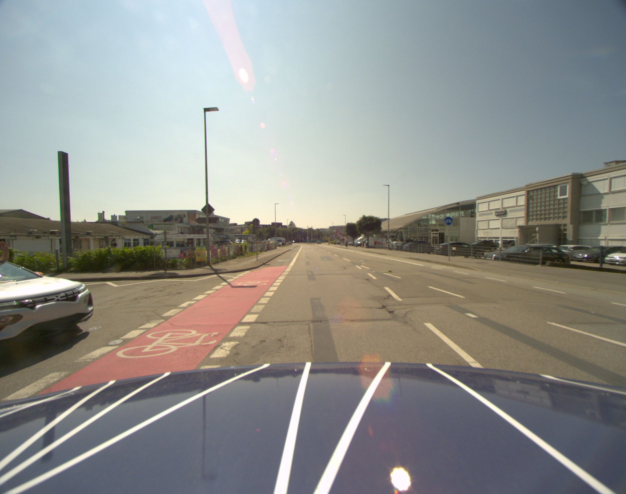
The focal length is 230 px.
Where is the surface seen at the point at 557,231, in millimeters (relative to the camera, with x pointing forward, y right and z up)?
(27666, 28202, 1823)

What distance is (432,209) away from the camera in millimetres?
49946

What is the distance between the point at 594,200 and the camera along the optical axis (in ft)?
81.8

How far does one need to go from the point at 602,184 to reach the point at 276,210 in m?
43.3

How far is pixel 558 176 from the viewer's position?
27347mm

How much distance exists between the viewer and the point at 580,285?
346 inches

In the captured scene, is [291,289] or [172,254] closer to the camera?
[291,289]

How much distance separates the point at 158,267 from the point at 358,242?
49127mm

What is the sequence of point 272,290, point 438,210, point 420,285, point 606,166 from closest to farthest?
point 272,290, point 420,285, point 606,166, point 438,210

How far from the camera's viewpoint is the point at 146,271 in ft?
38.3

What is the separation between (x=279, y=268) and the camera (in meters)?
14.7

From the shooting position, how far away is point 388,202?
33218 mm

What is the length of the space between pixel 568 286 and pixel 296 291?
32.3ft

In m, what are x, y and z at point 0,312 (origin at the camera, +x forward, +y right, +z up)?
(3.00, -4.10, -0.86)

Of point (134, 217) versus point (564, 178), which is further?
point (134, 217)

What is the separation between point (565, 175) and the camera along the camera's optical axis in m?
26.7

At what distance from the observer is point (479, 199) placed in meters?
41.0

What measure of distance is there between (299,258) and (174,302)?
1539 cm

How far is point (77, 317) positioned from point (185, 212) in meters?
70.0

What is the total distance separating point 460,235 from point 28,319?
58.3 meters

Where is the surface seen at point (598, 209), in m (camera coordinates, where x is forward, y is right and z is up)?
(24.63, 29.22, 3.90)

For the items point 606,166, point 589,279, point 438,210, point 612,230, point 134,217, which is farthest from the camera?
point 134,217
